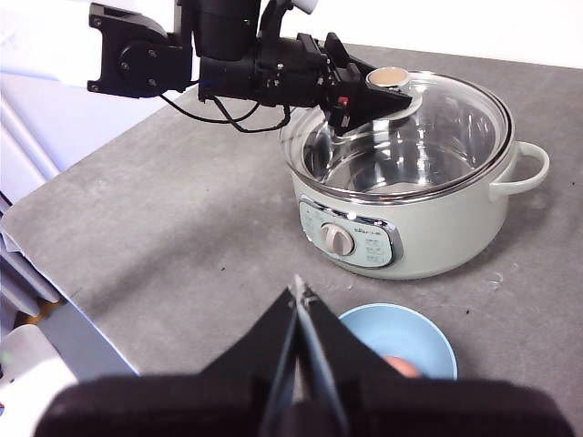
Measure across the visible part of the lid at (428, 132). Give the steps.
True span ≈ 22.6 cm
Edges: (297, 174), (505, 108)
Span in pixels = √((505 - 297)² + (174 - 108)²) = 218 px
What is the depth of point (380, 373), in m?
0.081
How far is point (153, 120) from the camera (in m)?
0.898
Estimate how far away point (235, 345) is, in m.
0.091
